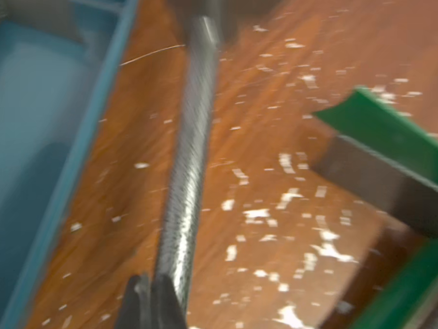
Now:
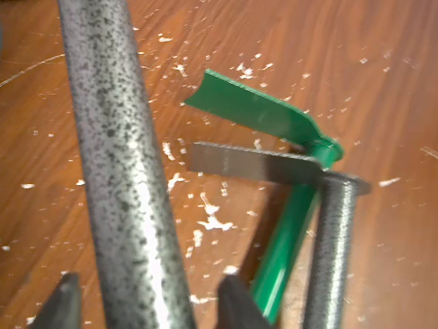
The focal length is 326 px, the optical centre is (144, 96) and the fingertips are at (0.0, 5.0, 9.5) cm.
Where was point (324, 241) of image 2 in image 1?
out of view
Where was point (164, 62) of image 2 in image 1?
[293, 69]
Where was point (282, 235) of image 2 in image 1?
[403, 285]
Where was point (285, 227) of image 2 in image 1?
[409, 278]
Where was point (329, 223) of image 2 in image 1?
out of view
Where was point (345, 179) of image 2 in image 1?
out of view
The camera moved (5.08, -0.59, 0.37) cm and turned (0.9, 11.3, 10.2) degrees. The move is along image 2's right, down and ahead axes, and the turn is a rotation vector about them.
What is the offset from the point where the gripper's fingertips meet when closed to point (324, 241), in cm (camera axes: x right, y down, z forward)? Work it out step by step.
Match in image 1: out of view, so can't triangulate
Depth ≈ 21.3 cm
Right of the camera ≈ 11.7 cm
Down from the camera ≈ 8.7 cm
Offset = (right, down, depth) - fingertips = (11.7, 8.7, 21.3) - (0.0, 5.0, 9.5) = (11.7, 3.7, 11.8) cm
Would the fingertips close on that exact spot? no
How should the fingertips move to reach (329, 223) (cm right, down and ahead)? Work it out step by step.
Match in image 1: out of view, so can't triangulate
Depth ≈ 21.4 cm
Right of the camera ≈ 12.1 cm
Down from the camera ≈ 7.7 cm
Offset = (right, down, depth) - fingertips = (12.1, 7.7, 21.4) - (0.0, 5.0, 9.5) = (12.1, 2.7, 11.9) cm
Would the fingertips close on that exact spot? no
